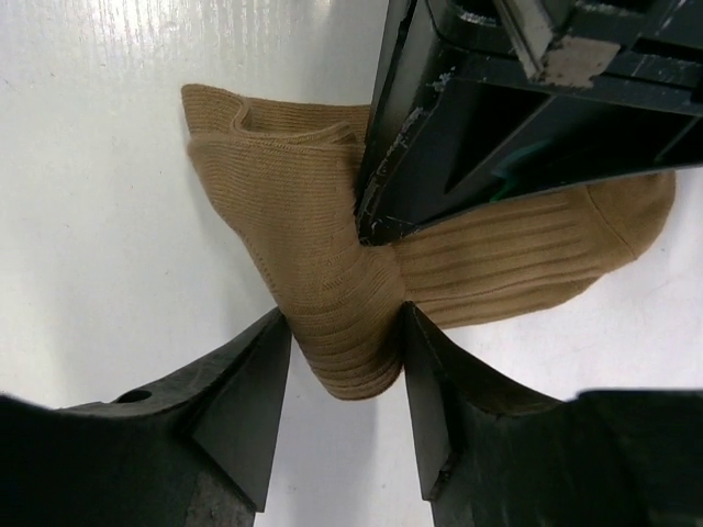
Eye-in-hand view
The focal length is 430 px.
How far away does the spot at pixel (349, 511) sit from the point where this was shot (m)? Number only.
0.199
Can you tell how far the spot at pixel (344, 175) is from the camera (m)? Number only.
0.124
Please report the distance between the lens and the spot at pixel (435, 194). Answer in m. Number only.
0.120
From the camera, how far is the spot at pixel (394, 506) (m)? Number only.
0.204
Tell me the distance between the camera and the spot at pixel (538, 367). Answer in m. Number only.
0.197
